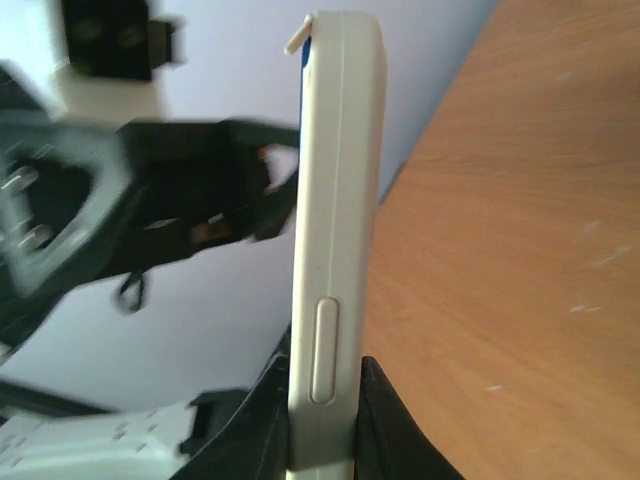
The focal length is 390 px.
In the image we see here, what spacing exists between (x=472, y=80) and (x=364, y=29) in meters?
0.550

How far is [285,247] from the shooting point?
0.669m

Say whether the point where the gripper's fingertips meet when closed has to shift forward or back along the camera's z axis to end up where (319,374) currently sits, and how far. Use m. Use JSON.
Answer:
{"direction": "back", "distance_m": 0.033}

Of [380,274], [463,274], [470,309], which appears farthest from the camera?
[380,274]

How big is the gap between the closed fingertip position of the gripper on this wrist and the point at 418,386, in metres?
0.300

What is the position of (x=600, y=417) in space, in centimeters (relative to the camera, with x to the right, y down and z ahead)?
(16.2, 10.3, 22.3)

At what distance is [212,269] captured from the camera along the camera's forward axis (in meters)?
0.651

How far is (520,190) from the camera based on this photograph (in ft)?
1.186

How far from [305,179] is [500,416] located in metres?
0.289

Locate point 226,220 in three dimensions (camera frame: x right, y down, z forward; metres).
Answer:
(-0.050, -0.009, 0.210)

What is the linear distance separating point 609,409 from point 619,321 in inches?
2.08

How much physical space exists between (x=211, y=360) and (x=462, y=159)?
1.734ft

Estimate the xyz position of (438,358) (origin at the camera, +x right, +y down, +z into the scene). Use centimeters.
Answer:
(10.8, 11.0, 35.5)

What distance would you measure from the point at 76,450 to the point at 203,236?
29.0 centimetres

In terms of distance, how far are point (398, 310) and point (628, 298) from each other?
0.233m

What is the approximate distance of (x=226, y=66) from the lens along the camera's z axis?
1.909ft

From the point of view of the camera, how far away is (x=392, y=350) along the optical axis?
41.9 centimetres

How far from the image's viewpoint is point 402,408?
68mm

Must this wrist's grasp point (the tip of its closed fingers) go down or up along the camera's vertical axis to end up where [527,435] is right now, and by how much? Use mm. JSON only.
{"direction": "down", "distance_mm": 97}

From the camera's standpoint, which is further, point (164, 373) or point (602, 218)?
point (164, 373)

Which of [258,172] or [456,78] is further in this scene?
[456,78]

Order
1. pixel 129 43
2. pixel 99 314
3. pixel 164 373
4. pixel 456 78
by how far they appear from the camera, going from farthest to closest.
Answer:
pixel 164 373 > pixel 99 314 > pixel 456 78 > pixel 129 43

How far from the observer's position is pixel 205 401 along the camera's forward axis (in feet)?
1.266

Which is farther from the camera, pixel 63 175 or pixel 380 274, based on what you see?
pixel 380 274

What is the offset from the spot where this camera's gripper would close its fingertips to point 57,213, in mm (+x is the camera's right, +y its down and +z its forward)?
(-100, -42, 50)

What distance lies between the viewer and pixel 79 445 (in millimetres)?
351

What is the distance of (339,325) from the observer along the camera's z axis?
6.2 centimetres
